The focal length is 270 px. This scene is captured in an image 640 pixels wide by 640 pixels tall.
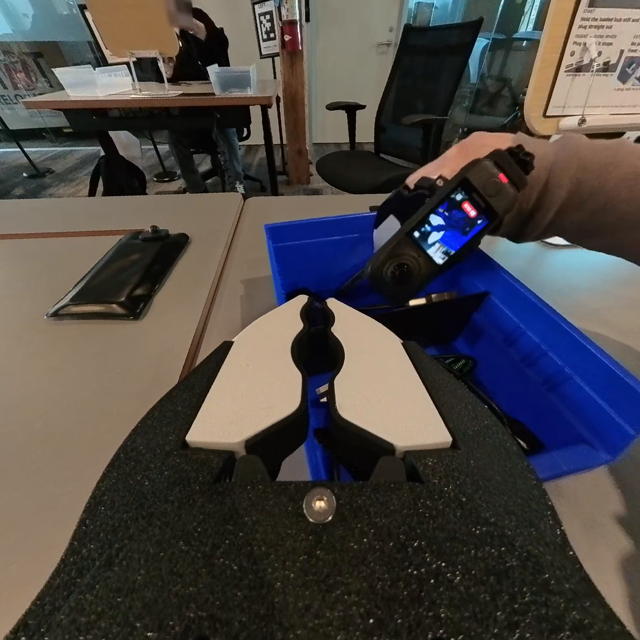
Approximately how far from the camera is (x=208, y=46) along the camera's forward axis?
5.503 feet

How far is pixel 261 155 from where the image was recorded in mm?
3123

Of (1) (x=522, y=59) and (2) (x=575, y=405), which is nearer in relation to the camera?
(2) (x=575, y=405)

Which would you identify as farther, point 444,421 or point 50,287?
point 50,287

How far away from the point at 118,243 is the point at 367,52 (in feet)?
12.252

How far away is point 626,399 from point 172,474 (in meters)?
0.256

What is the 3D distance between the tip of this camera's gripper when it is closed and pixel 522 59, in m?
3.688

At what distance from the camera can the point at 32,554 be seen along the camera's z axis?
0.184m

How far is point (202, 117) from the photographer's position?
54.46 inches

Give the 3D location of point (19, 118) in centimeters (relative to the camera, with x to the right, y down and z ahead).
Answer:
(-359.2, -240.5, 321.0)

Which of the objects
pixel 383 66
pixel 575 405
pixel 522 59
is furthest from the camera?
pixel 383 66

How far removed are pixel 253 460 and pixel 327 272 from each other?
327 millimetres

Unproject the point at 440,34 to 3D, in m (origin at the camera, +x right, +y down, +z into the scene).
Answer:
(0.562, -1.326, 1.248)

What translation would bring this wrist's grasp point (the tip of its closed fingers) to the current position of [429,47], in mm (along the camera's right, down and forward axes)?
(529, -1308, 1157)

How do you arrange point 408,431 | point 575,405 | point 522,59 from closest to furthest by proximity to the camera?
1. point 408,431
2. point 575,405
3. point 522,59

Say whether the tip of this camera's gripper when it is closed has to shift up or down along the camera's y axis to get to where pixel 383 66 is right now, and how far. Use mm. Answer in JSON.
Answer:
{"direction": "up", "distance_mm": 2770}

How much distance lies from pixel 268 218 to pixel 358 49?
11.607 ft

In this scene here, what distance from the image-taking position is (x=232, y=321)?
0.344 meters

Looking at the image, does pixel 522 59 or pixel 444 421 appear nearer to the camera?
pixel 444 421

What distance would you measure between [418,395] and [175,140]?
228.4 cm

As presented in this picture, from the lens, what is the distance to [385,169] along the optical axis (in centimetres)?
138.6

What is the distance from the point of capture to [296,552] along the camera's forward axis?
4.3 centimetres

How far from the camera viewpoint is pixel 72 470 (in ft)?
0.720

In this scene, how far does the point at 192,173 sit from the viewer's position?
1.937 m

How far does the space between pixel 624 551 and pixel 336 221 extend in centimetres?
37.2

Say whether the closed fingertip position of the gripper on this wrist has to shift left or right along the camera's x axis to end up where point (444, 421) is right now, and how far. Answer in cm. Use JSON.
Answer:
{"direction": "right", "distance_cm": 3.2}

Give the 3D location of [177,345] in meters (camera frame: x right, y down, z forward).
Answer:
(-0.163, 0.029, 0.308)
